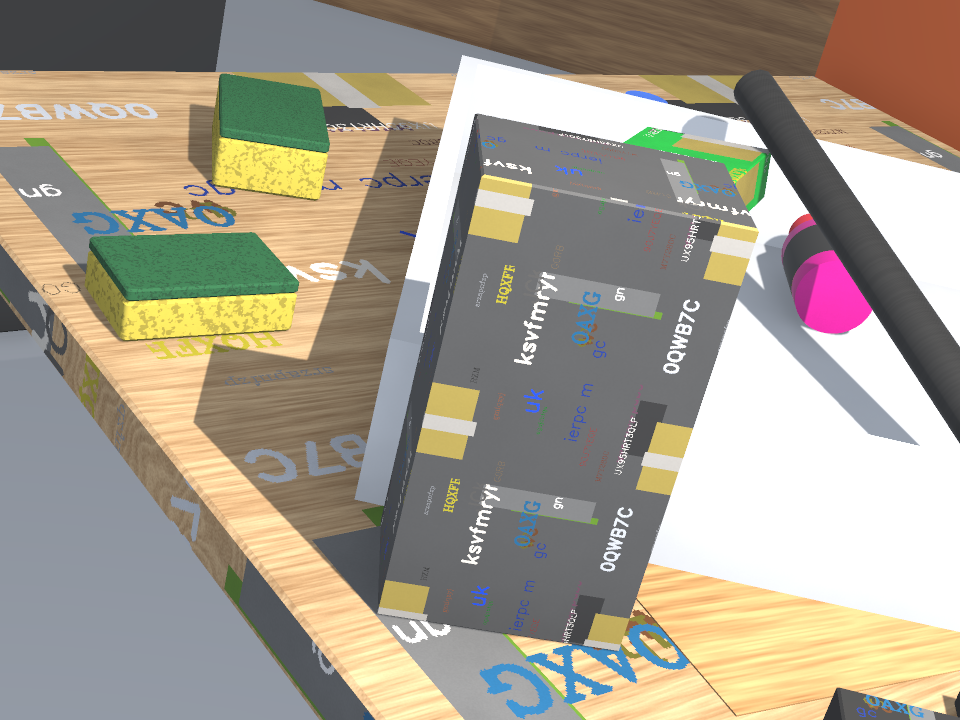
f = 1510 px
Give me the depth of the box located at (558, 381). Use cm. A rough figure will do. ~50 centimeters.
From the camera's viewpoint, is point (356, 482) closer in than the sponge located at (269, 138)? Yep.
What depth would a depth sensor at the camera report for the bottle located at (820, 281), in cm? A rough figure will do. ~85 centimeters.
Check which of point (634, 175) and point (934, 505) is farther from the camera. Point (934, 505).
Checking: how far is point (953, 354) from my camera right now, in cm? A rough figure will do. ~71 centimeters.
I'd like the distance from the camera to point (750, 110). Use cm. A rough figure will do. ~86 centimeters.
